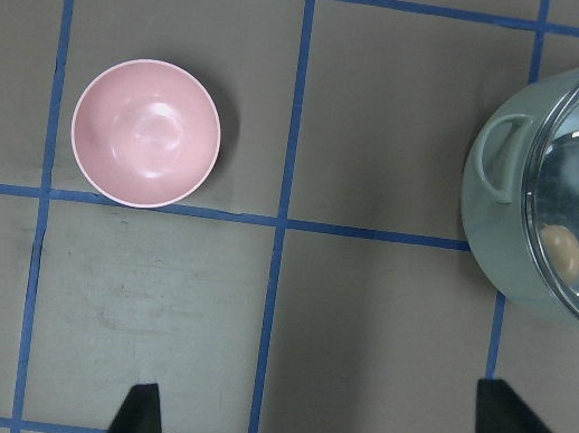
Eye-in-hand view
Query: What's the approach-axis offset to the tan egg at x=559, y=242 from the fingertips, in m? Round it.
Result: 0.34 meters.
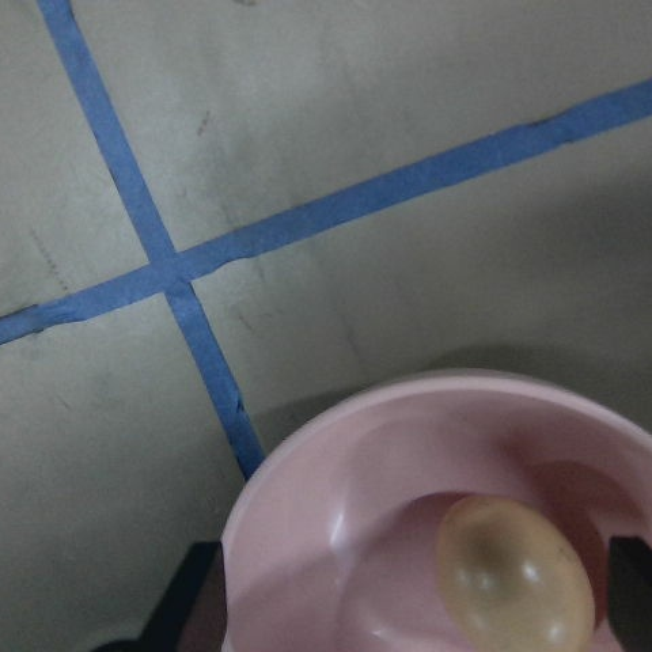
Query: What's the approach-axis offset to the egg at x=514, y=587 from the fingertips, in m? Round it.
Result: 0.02 meters.
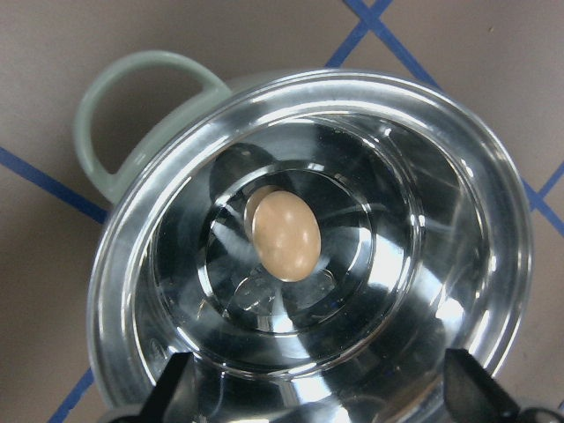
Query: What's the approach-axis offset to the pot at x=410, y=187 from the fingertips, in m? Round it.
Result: 0.13 meters.
